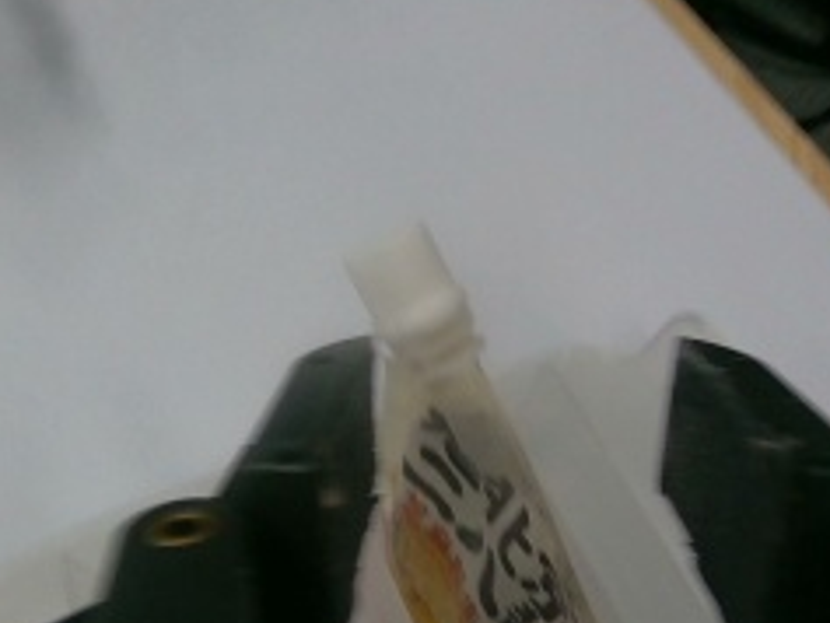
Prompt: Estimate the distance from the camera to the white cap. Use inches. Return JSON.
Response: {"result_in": 4.9}

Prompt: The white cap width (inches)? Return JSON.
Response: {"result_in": 0.6}

